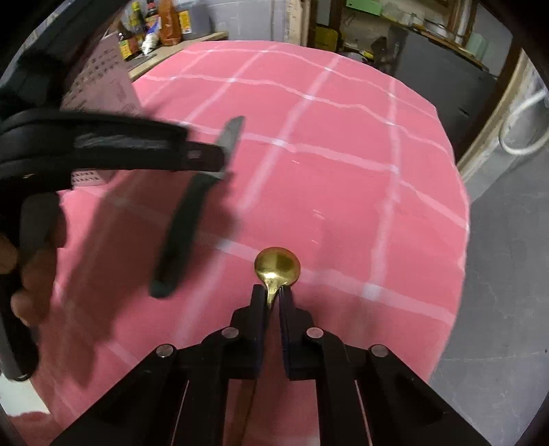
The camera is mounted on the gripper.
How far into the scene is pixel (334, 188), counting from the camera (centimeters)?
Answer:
approximately 14.9 cm
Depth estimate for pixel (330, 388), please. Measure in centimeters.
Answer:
approximately 4.8 cm
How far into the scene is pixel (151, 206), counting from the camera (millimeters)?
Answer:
approximately 146 mm
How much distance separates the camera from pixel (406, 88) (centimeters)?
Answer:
approximately 24.7 cm
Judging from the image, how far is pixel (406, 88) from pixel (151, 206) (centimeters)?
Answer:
approximately 43.1 cm
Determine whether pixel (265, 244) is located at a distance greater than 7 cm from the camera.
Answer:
yep
